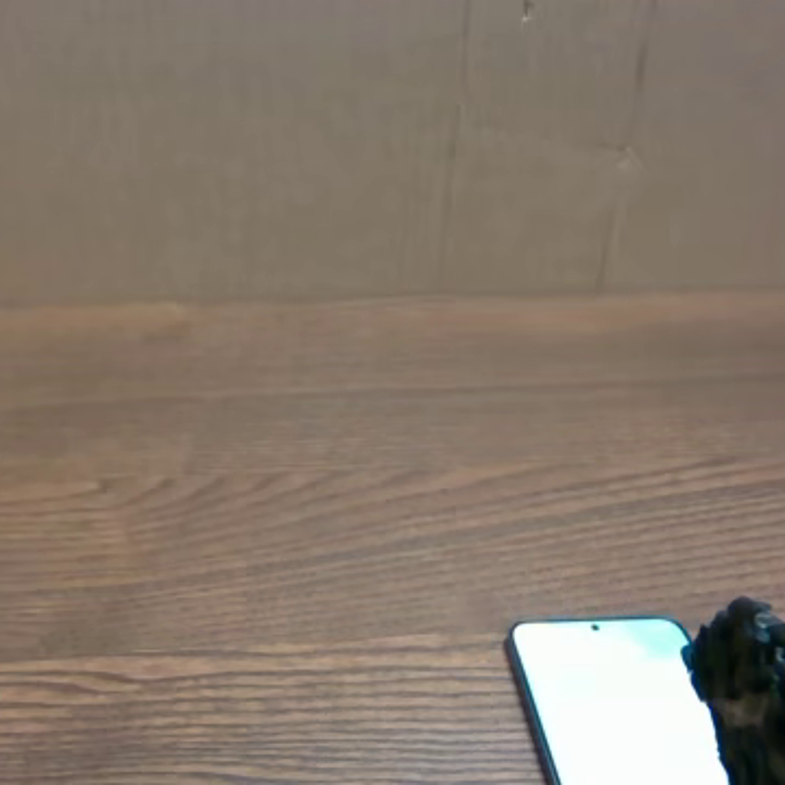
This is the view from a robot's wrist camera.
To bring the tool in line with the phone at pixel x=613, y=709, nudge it right.
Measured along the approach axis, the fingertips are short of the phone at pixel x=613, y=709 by 12cm.
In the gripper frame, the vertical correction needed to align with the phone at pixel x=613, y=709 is 15cm down.
